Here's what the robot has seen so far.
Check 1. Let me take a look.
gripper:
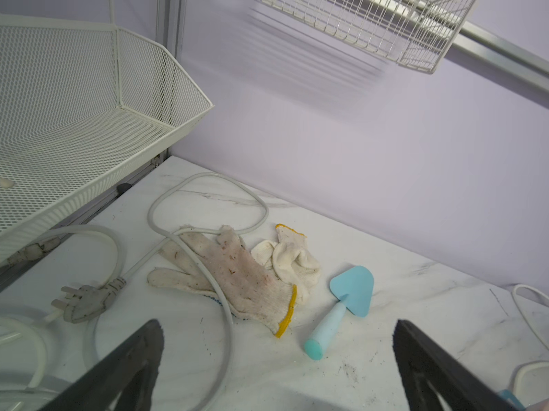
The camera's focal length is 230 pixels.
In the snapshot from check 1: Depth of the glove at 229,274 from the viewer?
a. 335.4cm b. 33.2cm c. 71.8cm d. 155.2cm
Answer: b.
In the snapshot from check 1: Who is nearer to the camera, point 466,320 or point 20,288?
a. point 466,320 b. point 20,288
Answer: b.
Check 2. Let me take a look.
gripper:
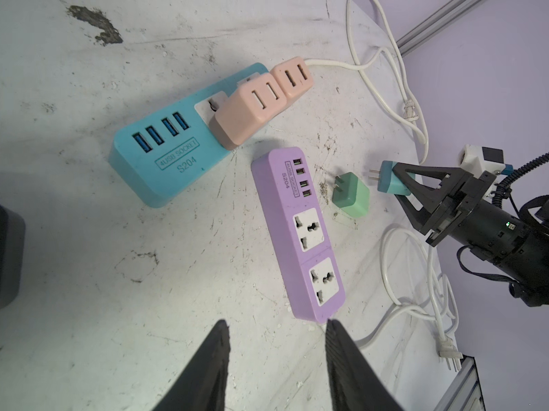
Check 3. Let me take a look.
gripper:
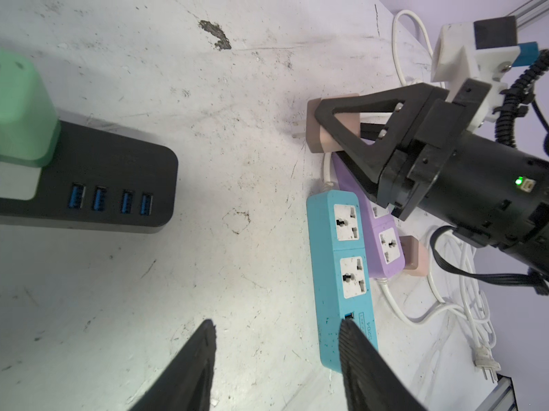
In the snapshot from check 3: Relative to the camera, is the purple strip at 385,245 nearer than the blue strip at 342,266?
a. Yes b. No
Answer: b.
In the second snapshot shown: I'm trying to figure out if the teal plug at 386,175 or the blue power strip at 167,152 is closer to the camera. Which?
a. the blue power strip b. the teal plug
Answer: a.
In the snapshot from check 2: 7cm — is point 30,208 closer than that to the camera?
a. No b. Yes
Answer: a.
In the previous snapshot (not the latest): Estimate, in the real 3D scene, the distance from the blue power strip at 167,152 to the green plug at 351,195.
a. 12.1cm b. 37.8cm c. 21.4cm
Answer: c.
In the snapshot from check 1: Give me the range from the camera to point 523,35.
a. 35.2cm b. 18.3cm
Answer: a.
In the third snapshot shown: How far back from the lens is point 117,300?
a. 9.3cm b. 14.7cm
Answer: b.
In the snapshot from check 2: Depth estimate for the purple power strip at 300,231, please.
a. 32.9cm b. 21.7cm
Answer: b.
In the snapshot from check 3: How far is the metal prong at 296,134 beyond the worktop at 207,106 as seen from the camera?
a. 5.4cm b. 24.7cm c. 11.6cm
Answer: a.
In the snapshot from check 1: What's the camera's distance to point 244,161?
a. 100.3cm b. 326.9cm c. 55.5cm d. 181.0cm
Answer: c.
